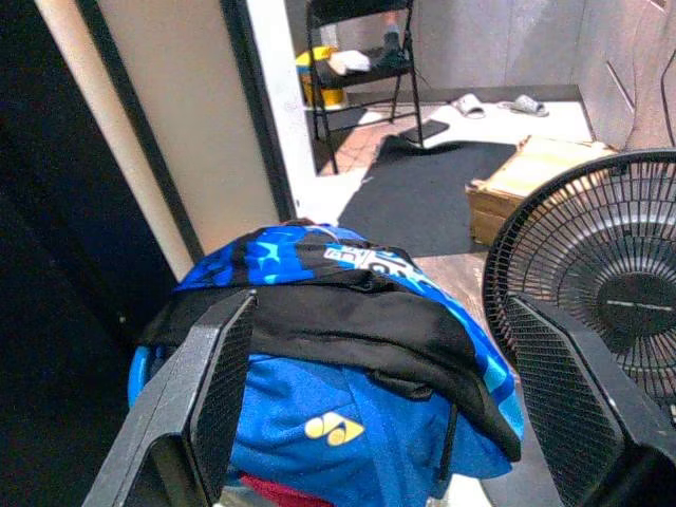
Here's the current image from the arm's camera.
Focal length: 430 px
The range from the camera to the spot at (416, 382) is 0.312m.
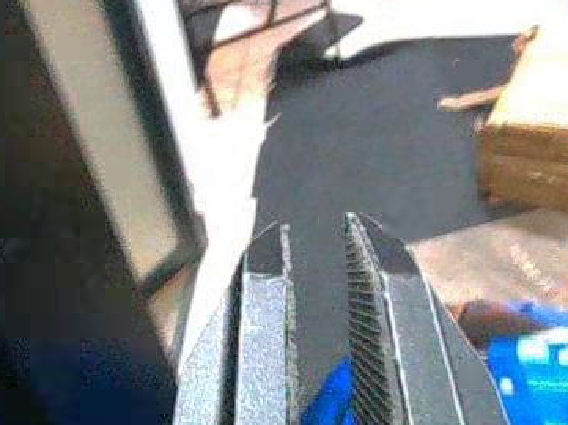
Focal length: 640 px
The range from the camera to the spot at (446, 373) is 0.080m.
